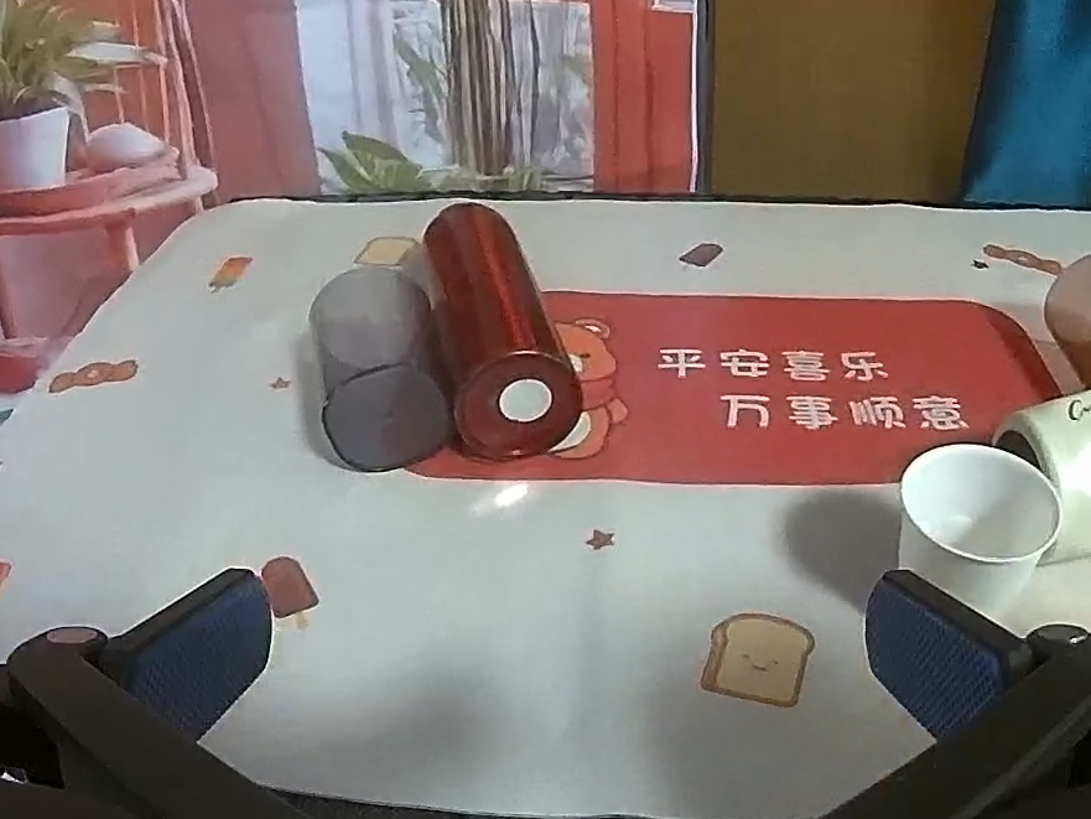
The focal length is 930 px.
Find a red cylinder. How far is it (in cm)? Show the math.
Position in the image: (515, 388)
Opposite edges: (438, 342), (547, 319)
Apparent size = sqrt((547 - 438)^2 + (342 - 319)^2) = 111 px
Physical size: about 5.6 cm
Depth = focal length * physical size / apparent size = 930 * 5.6 / 111 = 46.9 cm
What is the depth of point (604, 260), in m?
0.622
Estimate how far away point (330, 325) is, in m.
0.459
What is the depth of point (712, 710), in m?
0.330
